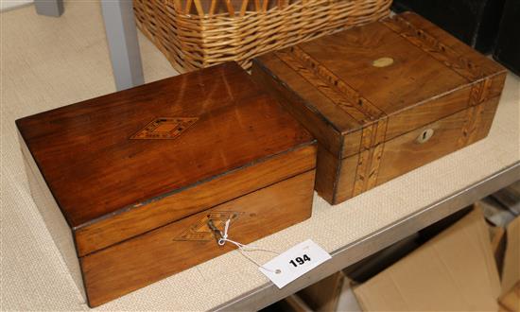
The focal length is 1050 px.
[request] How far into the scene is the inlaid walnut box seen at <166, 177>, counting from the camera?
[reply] 107.3cm
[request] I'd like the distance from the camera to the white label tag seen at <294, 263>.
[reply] 114.6cm
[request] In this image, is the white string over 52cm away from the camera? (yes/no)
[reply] yes
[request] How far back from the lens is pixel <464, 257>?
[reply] 151.6cm
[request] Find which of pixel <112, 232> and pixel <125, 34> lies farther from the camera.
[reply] pixel <125, 34>
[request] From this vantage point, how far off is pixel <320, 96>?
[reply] 119.3cm
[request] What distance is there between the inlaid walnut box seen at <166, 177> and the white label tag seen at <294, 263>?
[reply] 17.8cm
